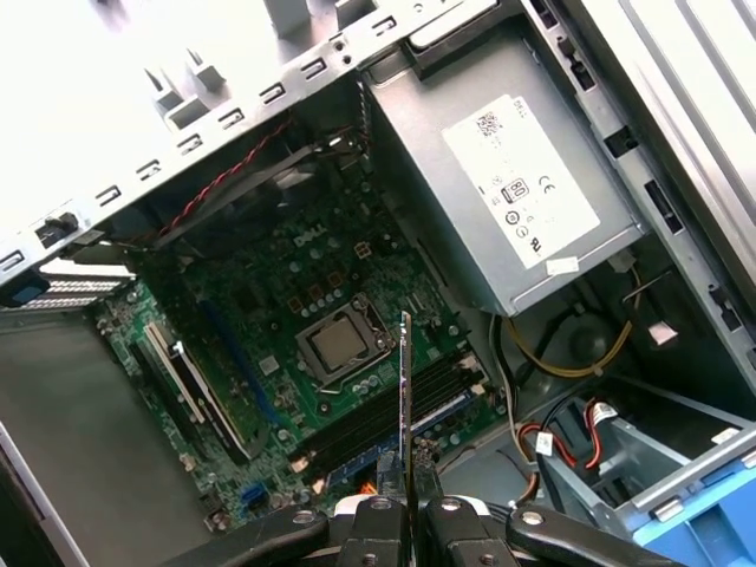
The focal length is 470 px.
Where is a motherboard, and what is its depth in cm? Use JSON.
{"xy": [258, 349], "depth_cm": 36.8}
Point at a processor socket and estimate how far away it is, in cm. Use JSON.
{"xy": [350, 339], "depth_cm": 36.1}
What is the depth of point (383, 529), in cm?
10.5
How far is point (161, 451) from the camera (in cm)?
35.5
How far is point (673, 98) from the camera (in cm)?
21.3
